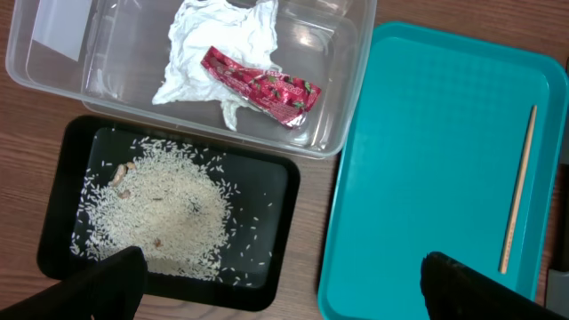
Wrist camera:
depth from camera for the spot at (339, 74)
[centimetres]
About 38.0 cm

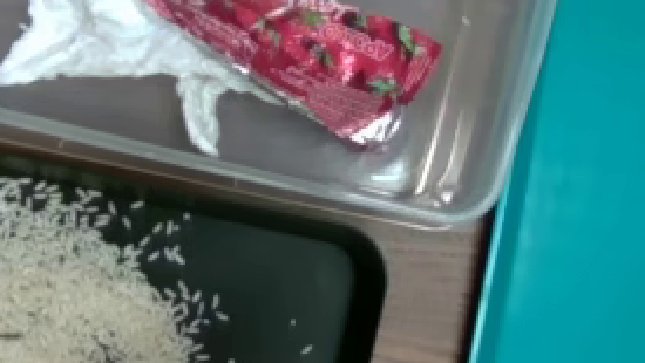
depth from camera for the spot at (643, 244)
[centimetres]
About 38.5 cm

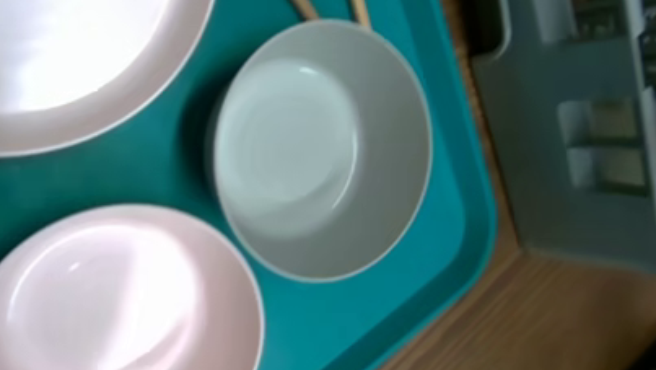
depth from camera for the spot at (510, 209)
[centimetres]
About 39.9 cm

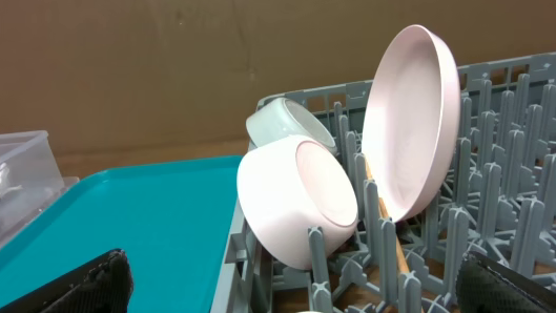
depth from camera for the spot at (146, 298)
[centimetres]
About 34.2 cm

